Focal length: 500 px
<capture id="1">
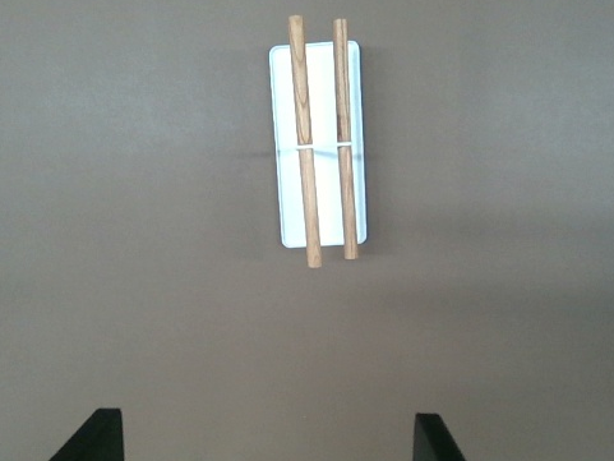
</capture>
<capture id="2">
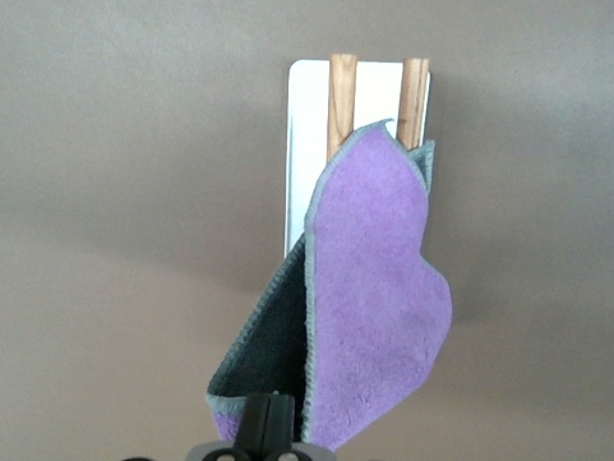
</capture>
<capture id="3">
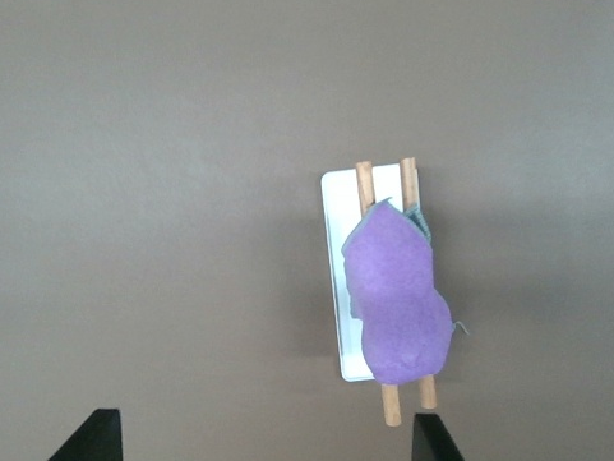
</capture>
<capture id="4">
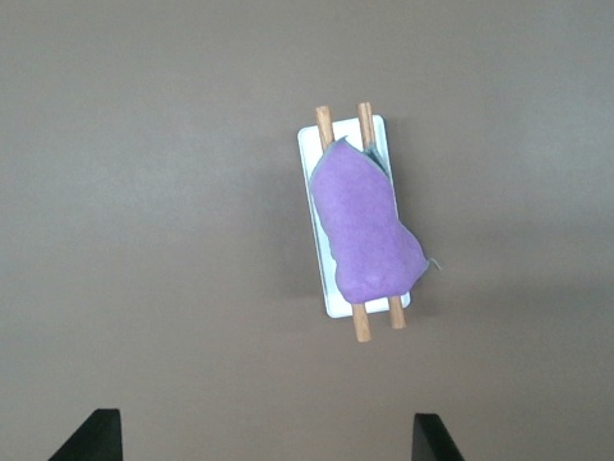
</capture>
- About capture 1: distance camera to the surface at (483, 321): 64.0 cm
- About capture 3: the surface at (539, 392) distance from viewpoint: 57.4 cm
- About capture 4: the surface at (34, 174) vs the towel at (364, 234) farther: The surface at (34, 174)
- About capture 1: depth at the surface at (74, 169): 61.9 cm
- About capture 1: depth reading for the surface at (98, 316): 64.5 cm
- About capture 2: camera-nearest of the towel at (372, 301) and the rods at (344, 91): The towel
